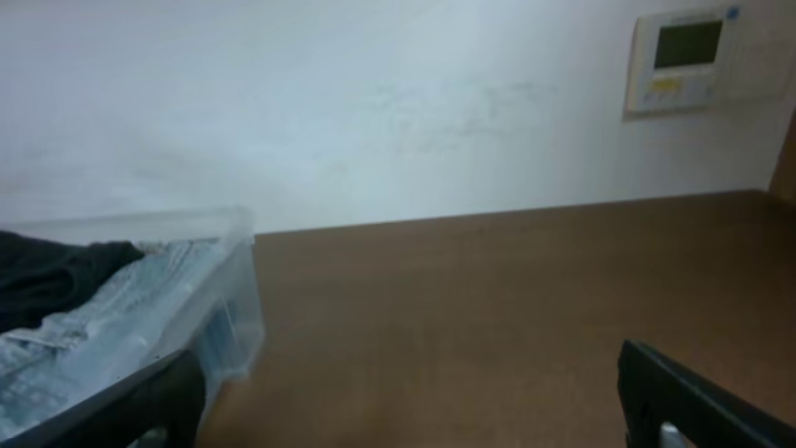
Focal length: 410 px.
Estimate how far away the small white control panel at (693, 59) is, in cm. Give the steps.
Actual span ~ 13.5 cm
Edges: (632, 59), (731, 59)
Span in pixels = 731 - 632 = 99 px
Depth = focal length * actual span / span in pixels = 410 * 13.5 / 99 = 55.9 cm
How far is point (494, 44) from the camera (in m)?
0.54
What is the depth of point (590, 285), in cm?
44.6
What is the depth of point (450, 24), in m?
0.53
